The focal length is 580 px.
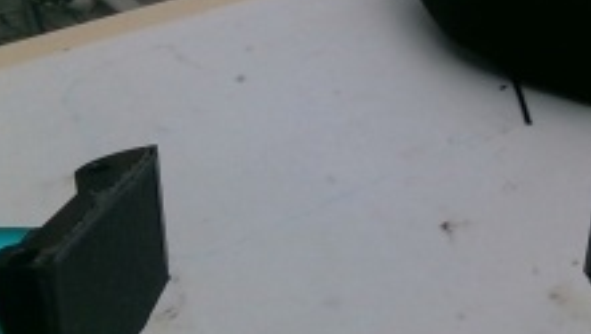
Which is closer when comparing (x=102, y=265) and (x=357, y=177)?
(x=102, y=265)

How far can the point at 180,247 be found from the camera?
0.807 feet

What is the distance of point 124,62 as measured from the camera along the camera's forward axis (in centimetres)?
35.8

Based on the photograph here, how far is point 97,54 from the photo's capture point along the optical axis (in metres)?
0.367

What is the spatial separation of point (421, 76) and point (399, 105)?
0.102 ft

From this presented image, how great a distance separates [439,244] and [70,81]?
0.235 m

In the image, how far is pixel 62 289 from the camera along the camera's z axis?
0.231 feet

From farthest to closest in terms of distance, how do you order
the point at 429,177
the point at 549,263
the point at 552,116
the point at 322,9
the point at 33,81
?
1. the point at 322,9
2. the point at 33,81
3. the point at 552,116
4. the point at 429,177
5. the point at 549,263

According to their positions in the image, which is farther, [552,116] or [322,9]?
[322,9]

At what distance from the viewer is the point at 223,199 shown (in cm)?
26.6

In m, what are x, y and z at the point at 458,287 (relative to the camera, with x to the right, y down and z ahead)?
(0.063, 0.046, 0.222)

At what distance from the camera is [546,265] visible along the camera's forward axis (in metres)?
0.227

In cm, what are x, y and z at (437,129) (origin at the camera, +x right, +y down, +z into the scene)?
(7.3, -1.9, 29.4)

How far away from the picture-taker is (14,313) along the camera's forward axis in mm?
70

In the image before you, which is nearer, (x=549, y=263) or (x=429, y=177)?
(x=549, y=263)

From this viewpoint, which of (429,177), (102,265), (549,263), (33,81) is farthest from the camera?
(33,81)

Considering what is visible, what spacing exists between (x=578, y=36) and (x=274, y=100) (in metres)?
0.162

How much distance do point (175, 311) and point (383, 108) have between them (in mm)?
153

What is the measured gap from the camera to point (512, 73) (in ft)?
1.054

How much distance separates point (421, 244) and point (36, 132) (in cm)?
20.9

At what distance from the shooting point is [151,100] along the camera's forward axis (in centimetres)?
32.6

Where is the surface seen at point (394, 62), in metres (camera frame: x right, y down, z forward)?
(0.059, -0.062, 0.342)

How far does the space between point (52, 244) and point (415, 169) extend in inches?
8.61
